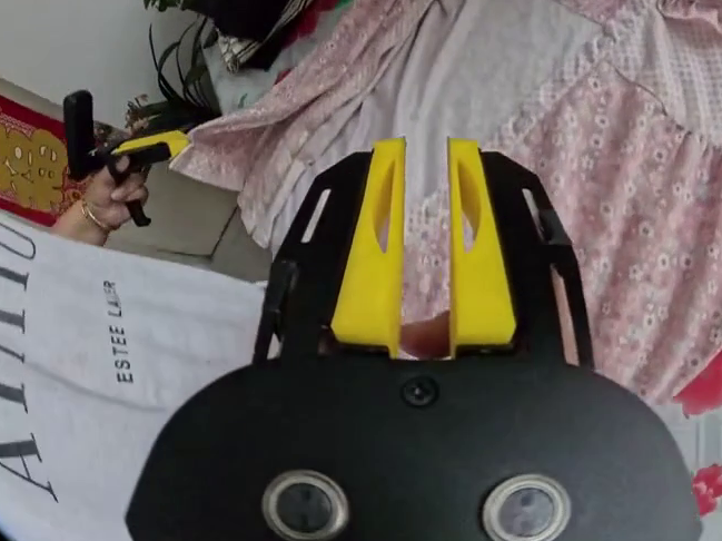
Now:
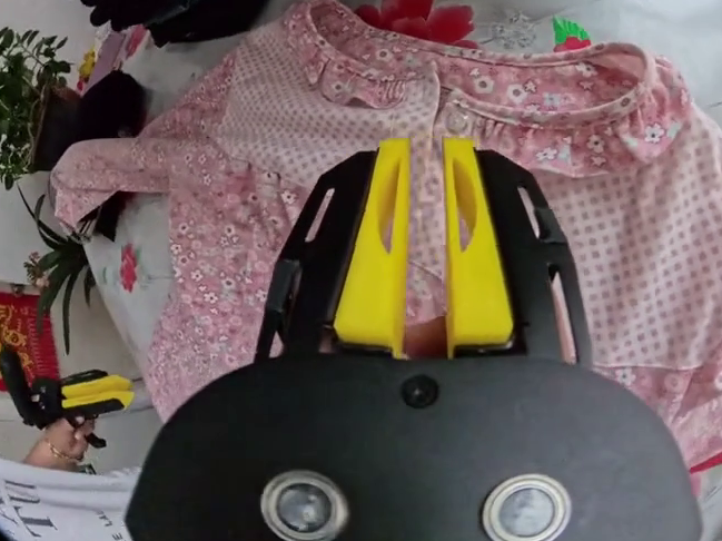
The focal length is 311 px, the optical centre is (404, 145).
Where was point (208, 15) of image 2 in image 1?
out of view
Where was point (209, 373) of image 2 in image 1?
hidden
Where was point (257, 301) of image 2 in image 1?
[458, 90]
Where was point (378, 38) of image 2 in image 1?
out of view
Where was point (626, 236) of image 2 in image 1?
out of view
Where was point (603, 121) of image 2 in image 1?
out of view
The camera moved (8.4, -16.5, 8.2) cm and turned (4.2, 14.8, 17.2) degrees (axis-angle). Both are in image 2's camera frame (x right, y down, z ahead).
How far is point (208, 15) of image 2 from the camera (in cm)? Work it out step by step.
Same point in image 1: out of view, so can't triangulate
Estimated depth ≈ 34.0 cm
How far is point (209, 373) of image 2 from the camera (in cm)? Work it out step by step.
Same point in image 1: hidden, so can't triangulate
Estimated depth ≈ 23.0 cm
